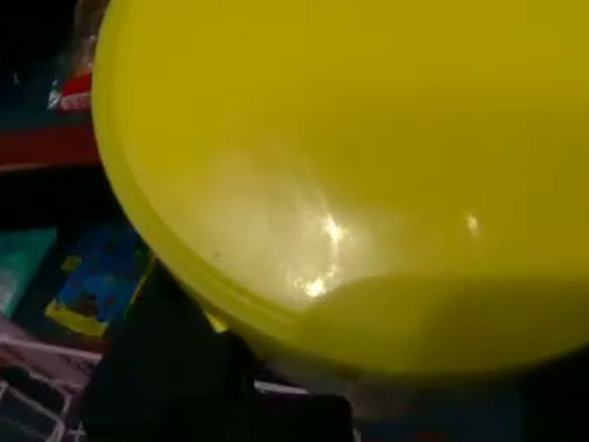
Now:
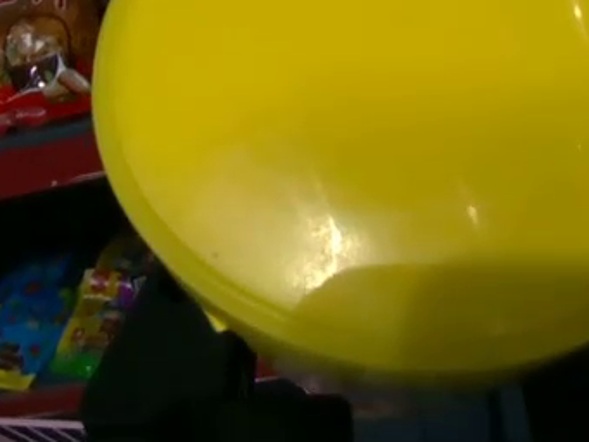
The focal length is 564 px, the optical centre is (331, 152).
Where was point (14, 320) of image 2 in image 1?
[93, 272]
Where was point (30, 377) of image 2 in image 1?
[104, 324]
